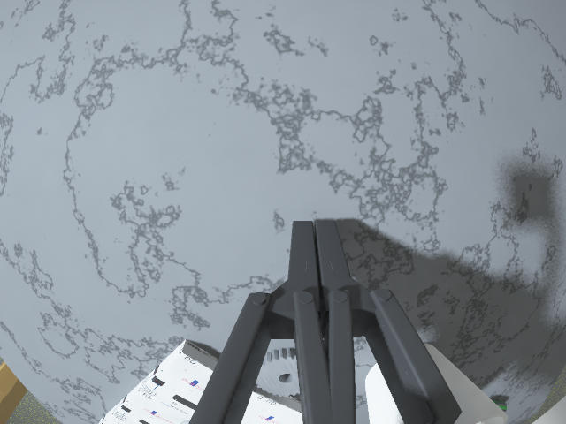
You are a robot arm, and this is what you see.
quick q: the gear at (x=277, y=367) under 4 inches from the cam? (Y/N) N
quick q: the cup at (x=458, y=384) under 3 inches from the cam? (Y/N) N
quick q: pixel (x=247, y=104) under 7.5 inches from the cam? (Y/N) Y
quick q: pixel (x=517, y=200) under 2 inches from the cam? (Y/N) N
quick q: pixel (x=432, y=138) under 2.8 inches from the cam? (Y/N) N
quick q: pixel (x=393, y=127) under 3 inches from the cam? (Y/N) N
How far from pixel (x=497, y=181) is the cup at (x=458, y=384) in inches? 4.8 inches
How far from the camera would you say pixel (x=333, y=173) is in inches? 5.1 inches
